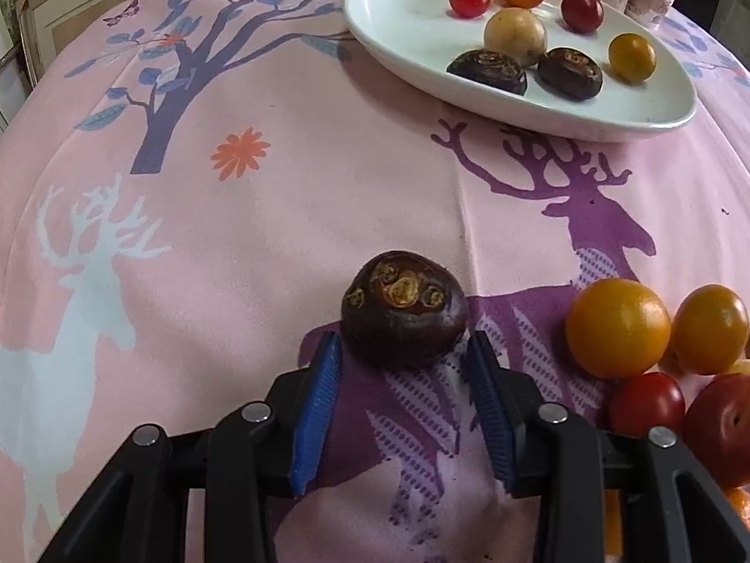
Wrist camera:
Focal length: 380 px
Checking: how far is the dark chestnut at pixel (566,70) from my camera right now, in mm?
That's 189mm.
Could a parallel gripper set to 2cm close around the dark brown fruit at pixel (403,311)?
no
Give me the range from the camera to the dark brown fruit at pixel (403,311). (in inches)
It's roughly 4.4in from the lens.
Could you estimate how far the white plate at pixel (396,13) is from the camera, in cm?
The camera is 24.2cm from the white plate at pixel (396,13).
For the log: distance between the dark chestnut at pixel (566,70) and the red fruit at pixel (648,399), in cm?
I'd say 18.0cm.
